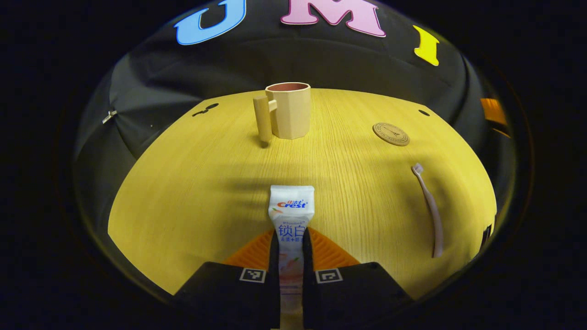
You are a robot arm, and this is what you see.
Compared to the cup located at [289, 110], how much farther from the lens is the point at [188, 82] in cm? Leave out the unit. 19.0
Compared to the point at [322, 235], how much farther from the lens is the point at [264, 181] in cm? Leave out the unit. 7.1
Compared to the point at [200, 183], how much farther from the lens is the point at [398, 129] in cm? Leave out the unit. 7.4
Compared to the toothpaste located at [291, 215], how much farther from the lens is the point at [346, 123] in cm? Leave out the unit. 15.0
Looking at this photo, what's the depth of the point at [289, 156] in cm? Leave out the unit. 22.4
